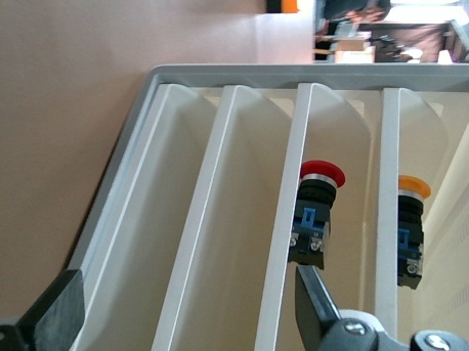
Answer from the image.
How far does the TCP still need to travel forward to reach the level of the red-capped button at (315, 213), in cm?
12.5
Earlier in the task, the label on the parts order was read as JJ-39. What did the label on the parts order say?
The label on the parts order said JJ-39.
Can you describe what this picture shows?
A pale bin split into long compartments sits on a brownish surface, with a red-capped button and an orange-capped button in separate compartments and dark gripper fingers at the bottom edge.
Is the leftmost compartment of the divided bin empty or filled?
The leftmost compartment looks empty.
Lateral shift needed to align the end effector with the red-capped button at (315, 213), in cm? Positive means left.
-8.3
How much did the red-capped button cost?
Can't tell from the photo.
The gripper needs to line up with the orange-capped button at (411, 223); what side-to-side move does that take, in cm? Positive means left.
-15.4
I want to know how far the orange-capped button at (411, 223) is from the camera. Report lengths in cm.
29.1
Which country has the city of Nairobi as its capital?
Nairobi is the capital of Kenya.
